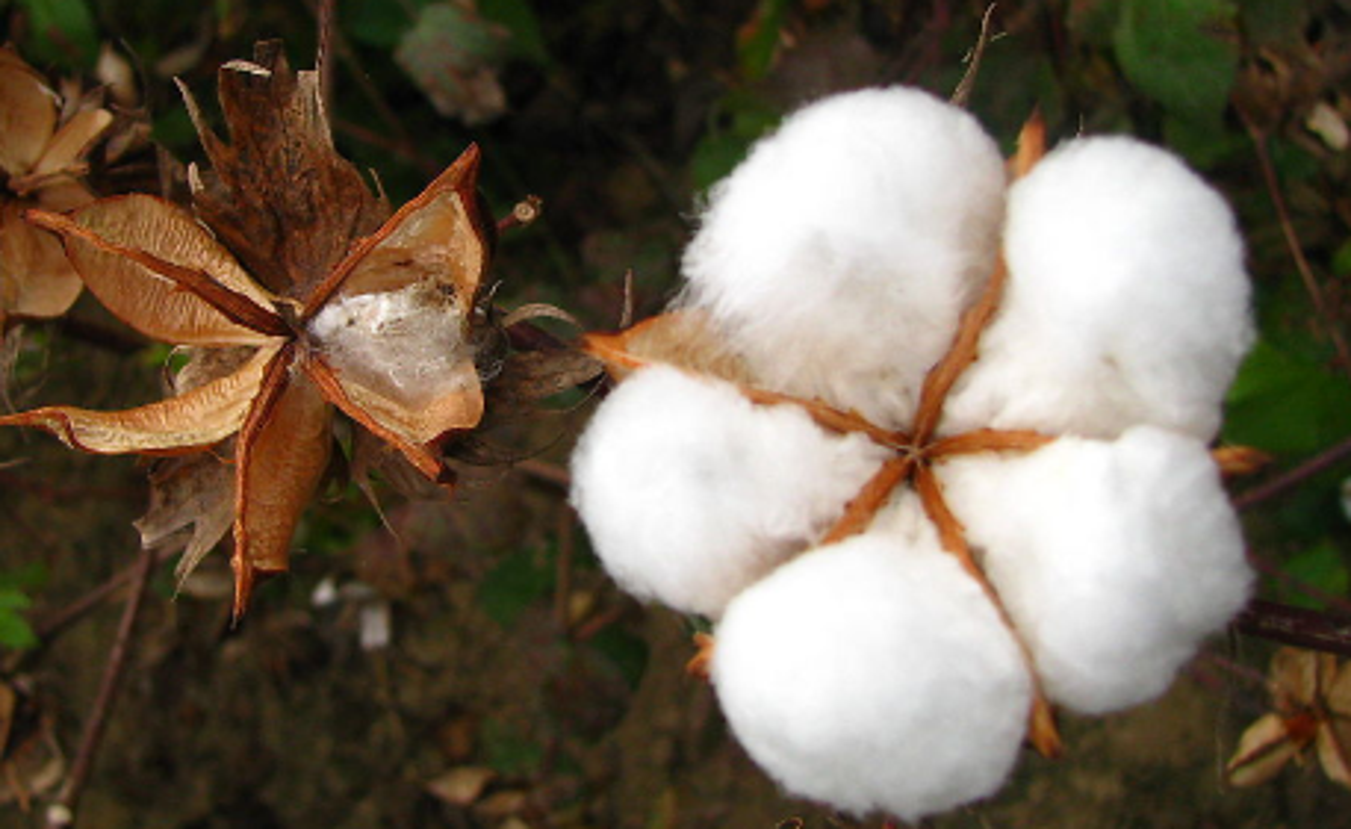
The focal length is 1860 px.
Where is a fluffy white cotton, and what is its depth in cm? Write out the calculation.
Pixel: (853, 246)
Opposite edges: (762, 379), (948, 104)
Size in pixels = √((948 - 762)² + (379 - 104)²) = 332 px
Physical size ≈ 3.7 cm
Distance = focal length × physical size / size in pixels = 1860 × 3.7 / 332 = 20.7 cm
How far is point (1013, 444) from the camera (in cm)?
20.6
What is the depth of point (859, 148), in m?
0.203
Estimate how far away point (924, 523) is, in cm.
20.9
